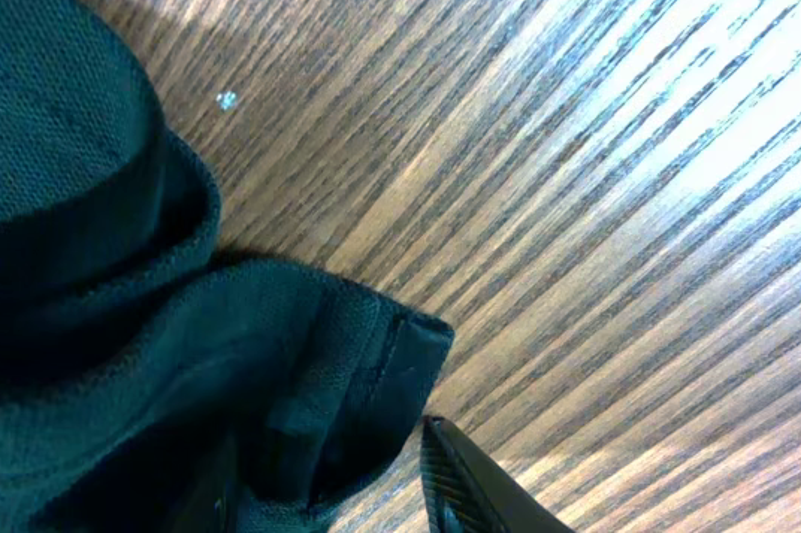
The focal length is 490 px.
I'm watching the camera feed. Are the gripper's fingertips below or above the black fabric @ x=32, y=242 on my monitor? Below.
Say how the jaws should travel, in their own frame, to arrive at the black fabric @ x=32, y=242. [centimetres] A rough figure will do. Left 5 cm, up 4 cm and back 1 cm.
